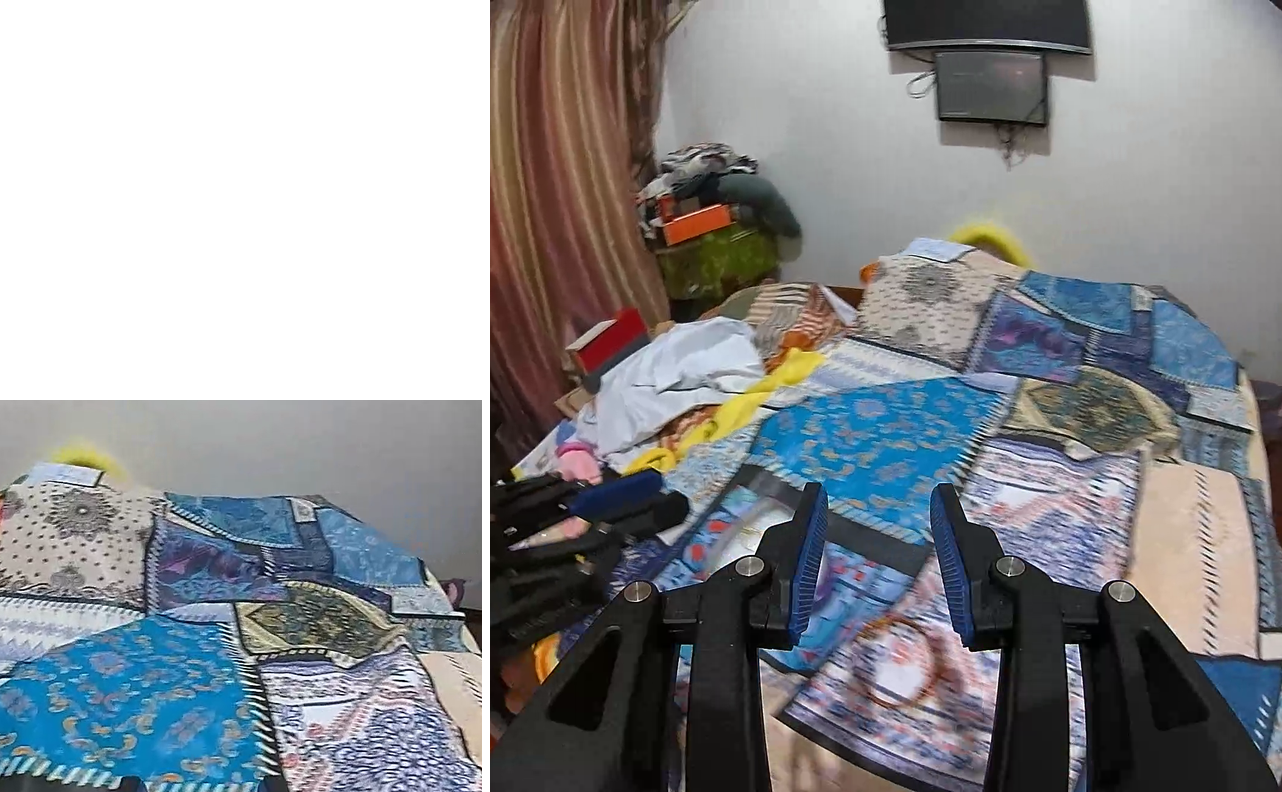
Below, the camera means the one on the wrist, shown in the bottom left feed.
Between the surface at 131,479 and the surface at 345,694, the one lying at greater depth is the surface at 131,479.
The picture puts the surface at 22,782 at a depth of 24cm.
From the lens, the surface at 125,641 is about 42cm away.
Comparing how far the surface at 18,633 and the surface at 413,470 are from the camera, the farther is the surface at 413,470.
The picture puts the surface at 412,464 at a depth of 168cm.
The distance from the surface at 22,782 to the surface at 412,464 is 178cm.
